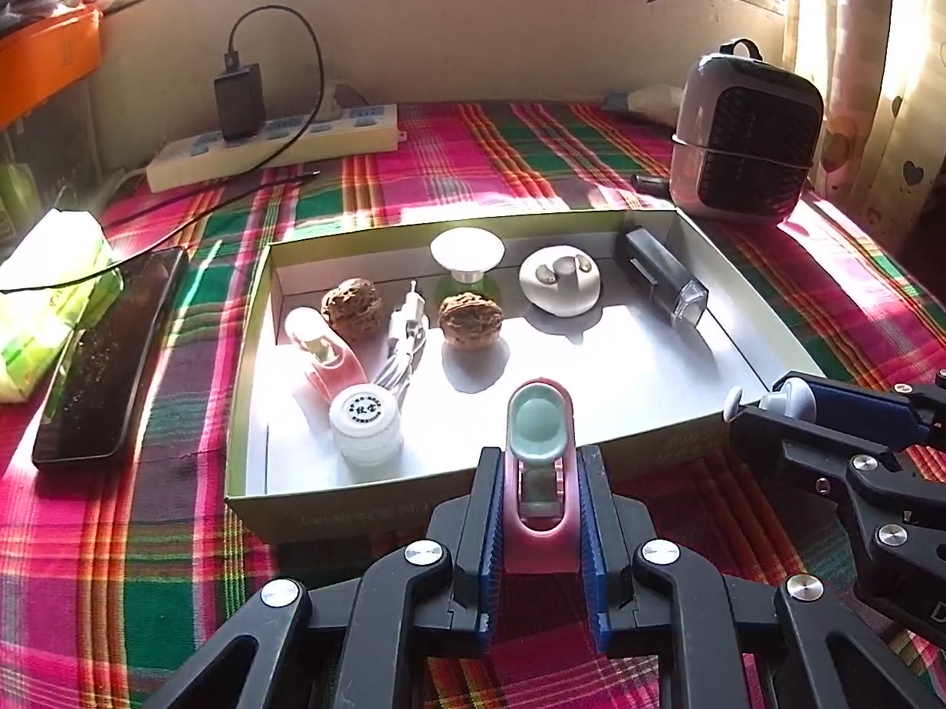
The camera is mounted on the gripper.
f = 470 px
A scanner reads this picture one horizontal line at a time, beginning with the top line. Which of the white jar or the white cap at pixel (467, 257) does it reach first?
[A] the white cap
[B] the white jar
[A] the white cap
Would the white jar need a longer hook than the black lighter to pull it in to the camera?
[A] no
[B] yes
[A] no
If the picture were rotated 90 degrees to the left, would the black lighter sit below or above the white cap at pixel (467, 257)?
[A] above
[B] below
[A] above
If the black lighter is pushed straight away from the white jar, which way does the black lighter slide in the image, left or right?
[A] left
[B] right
[B] right
